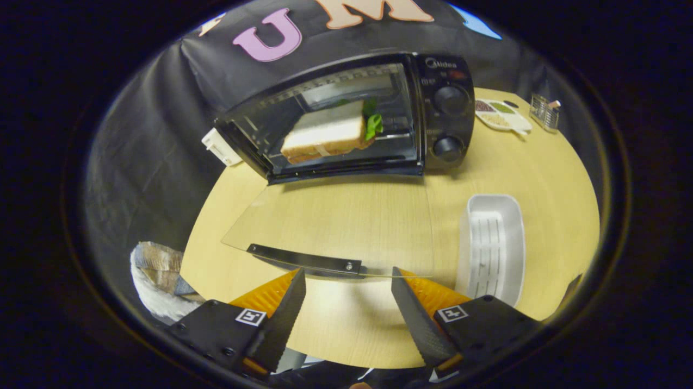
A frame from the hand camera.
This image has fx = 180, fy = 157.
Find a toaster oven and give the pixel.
(346, 116)
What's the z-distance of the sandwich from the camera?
Roughly 0.226 m.
